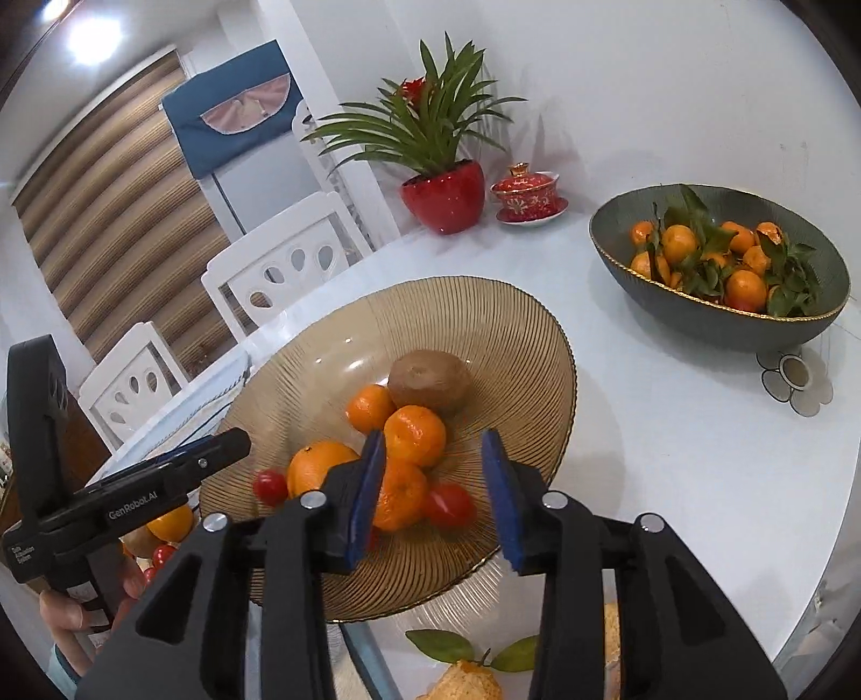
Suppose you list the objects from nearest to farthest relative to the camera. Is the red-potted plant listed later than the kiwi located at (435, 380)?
Yes

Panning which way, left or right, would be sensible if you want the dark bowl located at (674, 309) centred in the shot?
Right

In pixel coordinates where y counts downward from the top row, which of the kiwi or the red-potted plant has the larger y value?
The kiwi

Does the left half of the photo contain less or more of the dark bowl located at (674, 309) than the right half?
Less

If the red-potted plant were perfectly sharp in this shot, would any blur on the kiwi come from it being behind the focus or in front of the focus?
In front of the focus

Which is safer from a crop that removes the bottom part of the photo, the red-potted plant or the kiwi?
The red-potted plant

